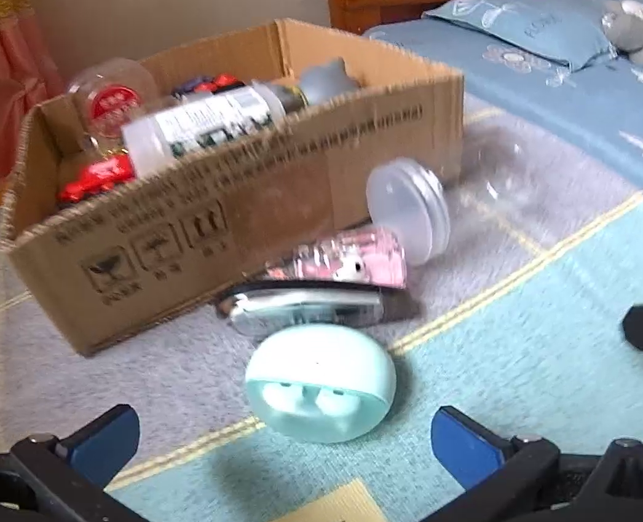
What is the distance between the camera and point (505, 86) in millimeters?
712mm

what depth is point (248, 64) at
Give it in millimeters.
412mm

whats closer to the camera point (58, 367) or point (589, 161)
point (58, 367)

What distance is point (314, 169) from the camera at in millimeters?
219mm

